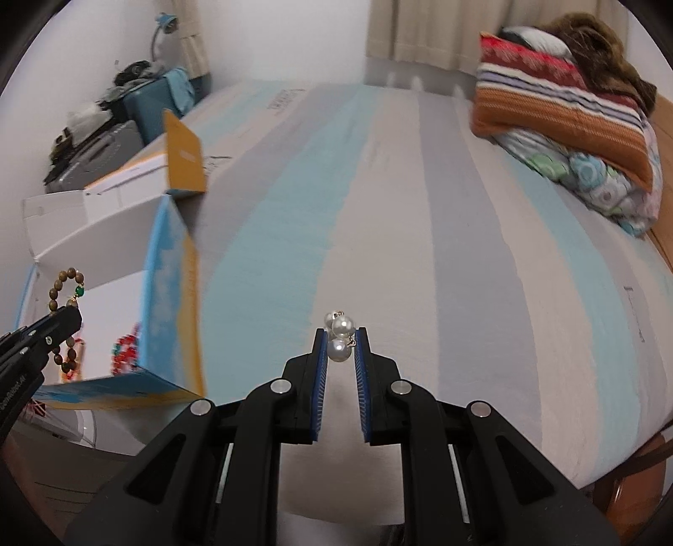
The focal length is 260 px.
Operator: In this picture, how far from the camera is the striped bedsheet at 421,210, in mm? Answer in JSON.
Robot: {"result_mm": 417}
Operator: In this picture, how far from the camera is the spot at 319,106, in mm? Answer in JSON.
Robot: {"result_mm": 765}
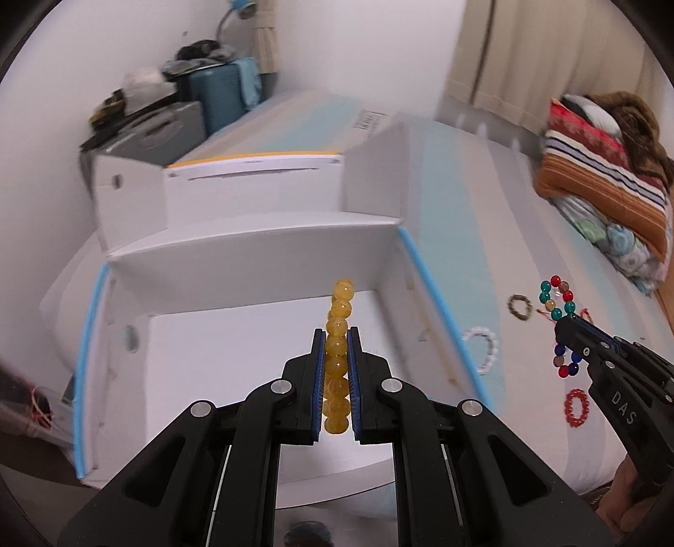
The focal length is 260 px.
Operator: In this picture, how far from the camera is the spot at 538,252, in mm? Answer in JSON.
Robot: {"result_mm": 479}
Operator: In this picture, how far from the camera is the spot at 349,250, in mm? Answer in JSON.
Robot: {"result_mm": 283}
